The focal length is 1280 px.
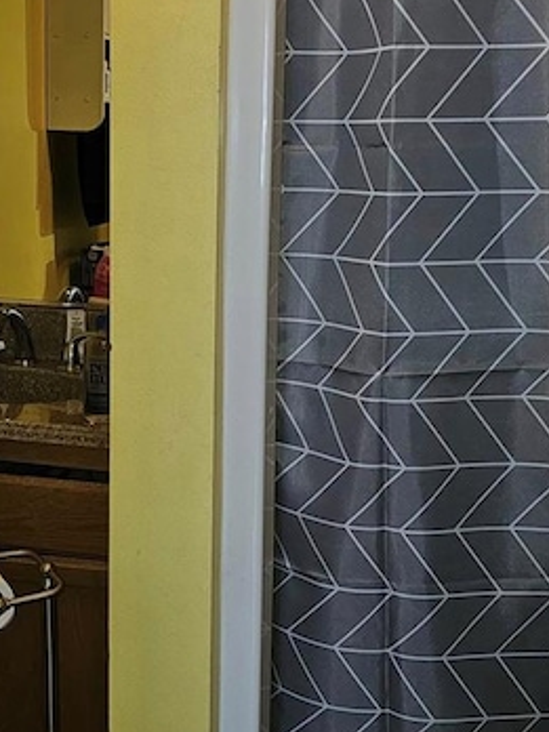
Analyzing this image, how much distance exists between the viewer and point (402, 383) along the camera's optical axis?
168cm

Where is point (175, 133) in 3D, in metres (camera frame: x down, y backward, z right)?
(-0.30, -1.62, -0.13)

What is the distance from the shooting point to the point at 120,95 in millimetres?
1632

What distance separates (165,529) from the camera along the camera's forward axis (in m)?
1.72

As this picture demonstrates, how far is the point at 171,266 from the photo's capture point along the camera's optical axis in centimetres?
165

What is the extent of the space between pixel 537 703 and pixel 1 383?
1.27 m

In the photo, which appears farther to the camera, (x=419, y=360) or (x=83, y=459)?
(x=83, y=459)

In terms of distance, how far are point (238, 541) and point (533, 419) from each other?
0.41 metres

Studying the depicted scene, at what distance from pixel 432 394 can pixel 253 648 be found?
423 mm

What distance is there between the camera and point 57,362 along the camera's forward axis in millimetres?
2621

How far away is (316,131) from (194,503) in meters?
0.51

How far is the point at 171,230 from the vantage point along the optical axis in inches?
64.8

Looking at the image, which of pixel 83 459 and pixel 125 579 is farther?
pixel 83 459

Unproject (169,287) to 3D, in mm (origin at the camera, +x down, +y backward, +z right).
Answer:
(-103, -1657, -138)

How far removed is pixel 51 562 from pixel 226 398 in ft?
1.93

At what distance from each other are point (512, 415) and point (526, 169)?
313 millimetres

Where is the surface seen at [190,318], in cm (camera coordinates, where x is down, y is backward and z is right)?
(-6, -165, -11)

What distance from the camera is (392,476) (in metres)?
1.71

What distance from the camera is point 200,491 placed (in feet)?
5.57

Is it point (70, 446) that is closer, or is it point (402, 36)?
point (402, 36)

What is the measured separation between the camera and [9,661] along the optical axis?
2.19m
